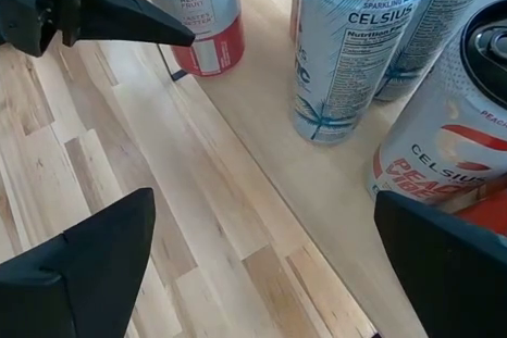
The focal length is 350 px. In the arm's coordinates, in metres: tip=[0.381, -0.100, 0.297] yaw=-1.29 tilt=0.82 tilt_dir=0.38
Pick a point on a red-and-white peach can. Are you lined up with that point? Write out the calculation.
Red-and-white peach can: pixel (480, 110)
Where the gripper would land if lowered straight down: (280, 282)
Error right in the image ≈ 0.077 m
Error up in the image ≈ 0.036 m
Image right, in the arm's axes = (cos(yaw), sin(yaw)) = (cos(-1.29), sin(-1.29)) = (0.277, -0.961)
Image up, in the arm's axes = (-sin(yaw), cos(yaw)) = (0.961, 0.277)
Move = error right × image right + error up × image up = 0.077 × (0.277, -0.961) + 0.036 × (0.961, 0.277) = (0.056, -0.064) m
New position = tip + move = (0.381, -0.100) + (0.056, -0.064) = (0.437, -0.164) m
Length of the move = √(0.056² + (-0.064)²) = 0.085 m
Lined up (within 0.02 m)? 0.085 ≥ 0.02, so no
